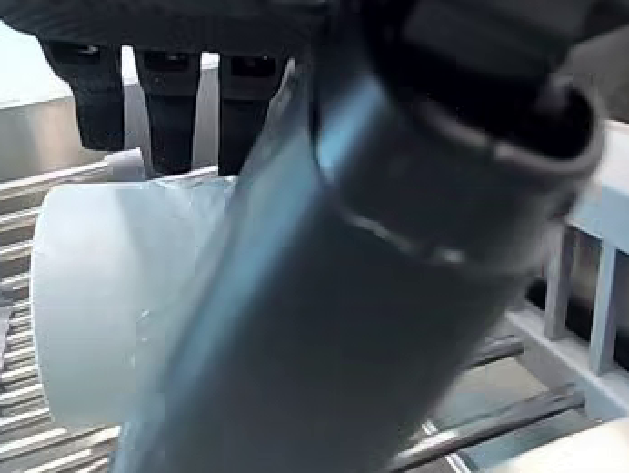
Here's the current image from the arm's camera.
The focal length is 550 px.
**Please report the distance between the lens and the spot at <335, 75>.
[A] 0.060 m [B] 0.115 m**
A

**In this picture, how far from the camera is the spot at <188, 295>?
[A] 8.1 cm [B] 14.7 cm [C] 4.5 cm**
A

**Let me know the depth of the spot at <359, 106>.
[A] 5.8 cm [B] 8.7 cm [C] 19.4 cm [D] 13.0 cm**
A

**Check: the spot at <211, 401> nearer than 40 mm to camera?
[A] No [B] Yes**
A

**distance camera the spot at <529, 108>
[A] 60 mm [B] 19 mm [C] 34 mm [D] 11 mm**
A

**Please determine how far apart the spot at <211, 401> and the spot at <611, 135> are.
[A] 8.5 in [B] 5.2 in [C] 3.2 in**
A

